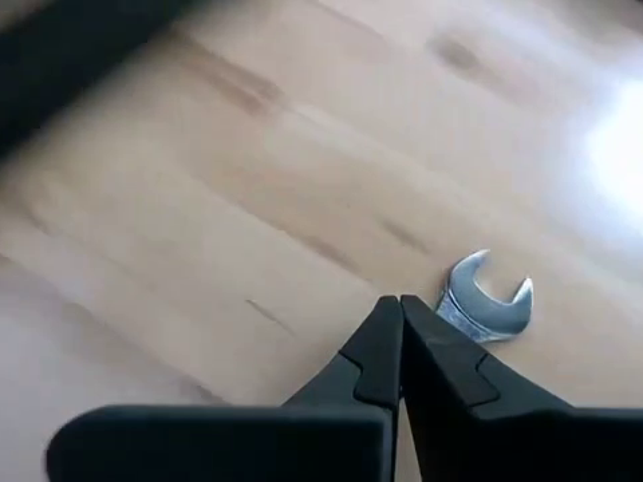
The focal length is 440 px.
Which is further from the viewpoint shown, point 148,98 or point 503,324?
point 148,98

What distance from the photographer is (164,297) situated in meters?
0.119

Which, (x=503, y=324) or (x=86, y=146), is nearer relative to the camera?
(x=503, y=324)

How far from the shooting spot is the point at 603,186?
131 millimetres

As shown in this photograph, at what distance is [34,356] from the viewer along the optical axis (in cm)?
11.3

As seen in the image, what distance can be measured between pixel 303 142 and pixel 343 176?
17mm

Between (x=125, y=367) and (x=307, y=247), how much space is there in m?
0.055

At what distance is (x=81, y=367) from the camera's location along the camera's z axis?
0.369ft

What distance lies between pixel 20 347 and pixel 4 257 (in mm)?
26

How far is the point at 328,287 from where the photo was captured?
0.389ft

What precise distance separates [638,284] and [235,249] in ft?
0.384

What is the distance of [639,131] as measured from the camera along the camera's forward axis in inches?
5.51

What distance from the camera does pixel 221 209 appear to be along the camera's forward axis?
12.9 centimetres

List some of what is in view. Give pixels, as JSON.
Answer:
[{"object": "small wrench", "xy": [485, 301]}]

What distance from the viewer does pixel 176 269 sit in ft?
0.402

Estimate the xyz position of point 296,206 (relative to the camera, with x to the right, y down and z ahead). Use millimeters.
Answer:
(-7, -10, 129)

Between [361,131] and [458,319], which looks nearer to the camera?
[458,319]

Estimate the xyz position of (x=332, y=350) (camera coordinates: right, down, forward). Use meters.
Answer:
(0.003, 0.028, 0.111)
